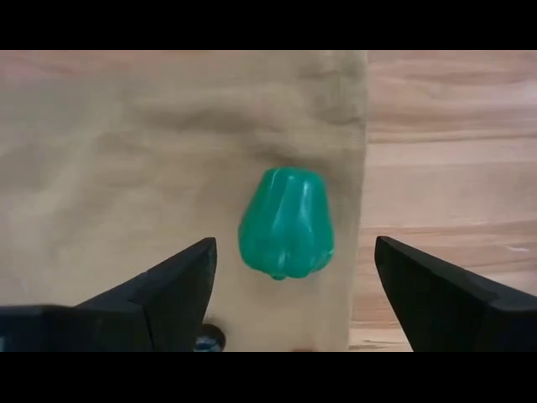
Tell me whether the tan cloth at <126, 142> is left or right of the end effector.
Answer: Left
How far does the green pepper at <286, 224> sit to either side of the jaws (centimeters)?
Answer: 0.4cm to the left
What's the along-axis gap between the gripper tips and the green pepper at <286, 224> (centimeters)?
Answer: Approximately 2.4cm
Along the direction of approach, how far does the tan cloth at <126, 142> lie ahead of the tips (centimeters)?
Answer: Approximately 5.9cm
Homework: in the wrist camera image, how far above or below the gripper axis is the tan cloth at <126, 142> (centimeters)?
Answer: 3.3cm up
